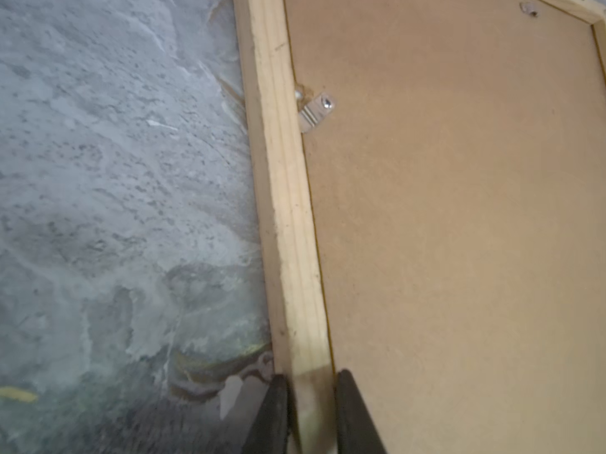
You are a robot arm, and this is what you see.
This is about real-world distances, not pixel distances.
Distance between the spot at column 284, row 252 and the spot at column 343, row 447 please
Use a full sentence.
In the real scene, the spot at column 284, row 252 and the spot at column 343, row 447 are separated by 0.051 metres, point to point.

How far away does the spot at column 20, row 356 sit from the point where this was shot? Use a full sentence.
The distance from the camera to the spot at column 20, row 356 is 0.081 metres.

Give the depth of the spot at column 343, row 447 relative to the camera. Use a full sentence.
The z-distance from the camera to the spot at column 343, row 447 is 0.069 metres.

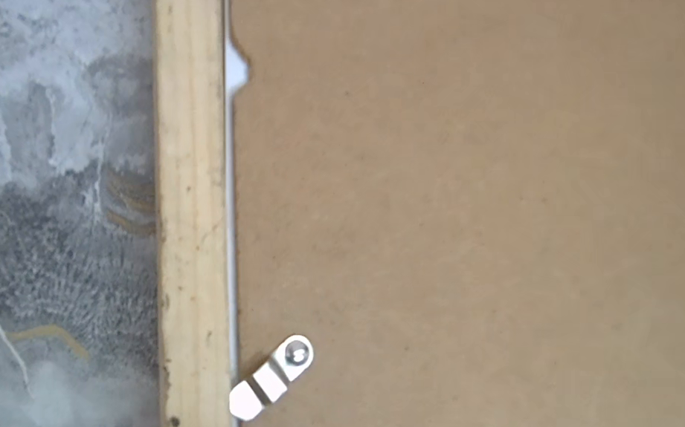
Distance between the spot at column 279, row 125 and the spot at column 227, row 128 please
Use a full sentence.
In the real scene, the spot at column 279, row 125 and the spot at column 227, row 128 are separated by 0.014 metres, point to point.

How far away does the spot at column 227, row 128 sit from the point where this was shot? Use a full sentence.
The distance from the camera to the spot at column 227, row 128 is 0.115 metres.

Give the depth of the spot at column 407, row 194 relative to the camera. Use a full sentence.
The z-distance from the camera to the spot at column 407, row 194 is 0.135 metres.

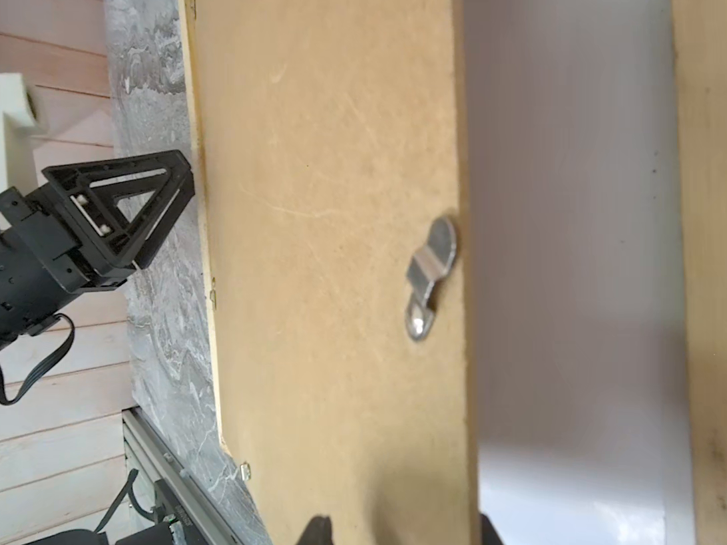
Distance between the spot at column 200, row 378 and the spot at column 343, row 6 please
Use a full sentence.
In the real scene, the spot at column 200, row 378 and the spot at column 343, row 6 are separated by 0.397 metres, point to point.

How far away does the spot at column 143, row 335 sit from the point where this was shot? Use a full sentence.
The distance from the camera to the spot at column 143, row 335 is 0.600 metres.

Give the depth of the spot at column 200, row 378 relative to the camera. Use a full sentence.
The z-distance from the camera to the spot at column 200, row 378 is 0.438 metres.

